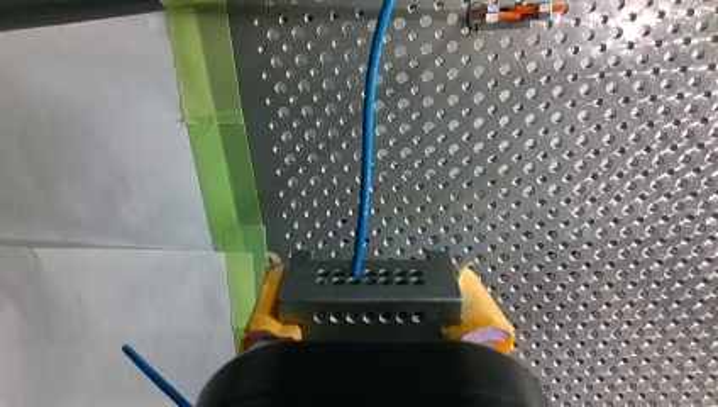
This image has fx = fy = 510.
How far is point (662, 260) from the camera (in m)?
0.441
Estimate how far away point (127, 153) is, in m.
0.451
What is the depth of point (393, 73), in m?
0.405
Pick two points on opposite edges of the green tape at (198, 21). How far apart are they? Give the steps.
Actual size ≈ 4.9 cm
Edge pixels: (197, 172), (250, 162)
Apparent size = √((250 - 197)² + (172 - 162)²) = 54 px
